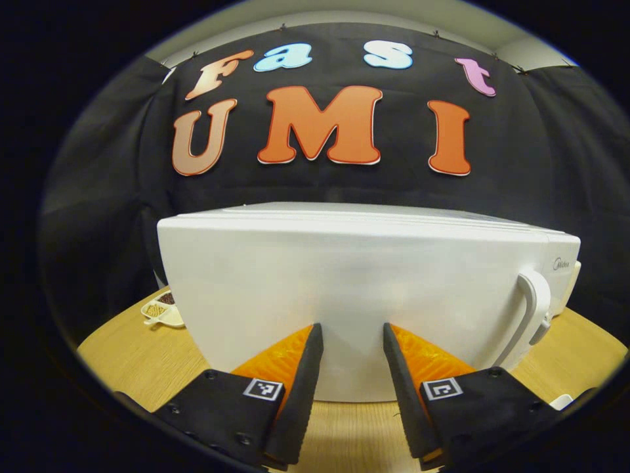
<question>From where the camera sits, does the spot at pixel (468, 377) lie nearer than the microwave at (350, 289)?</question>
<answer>Yep</answer>
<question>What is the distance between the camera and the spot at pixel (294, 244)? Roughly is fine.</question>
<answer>Roughly 13 cm</answer>
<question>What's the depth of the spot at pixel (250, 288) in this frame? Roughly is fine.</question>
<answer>Roughly 14 cm</answer>
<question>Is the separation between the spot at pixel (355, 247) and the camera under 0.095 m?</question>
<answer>Nope</answer>
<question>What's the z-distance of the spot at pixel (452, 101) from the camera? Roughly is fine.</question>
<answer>Roughly 46 cm</answer>
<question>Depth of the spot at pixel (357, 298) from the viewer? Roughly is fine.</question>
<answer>Roughly 13 cm</answer>
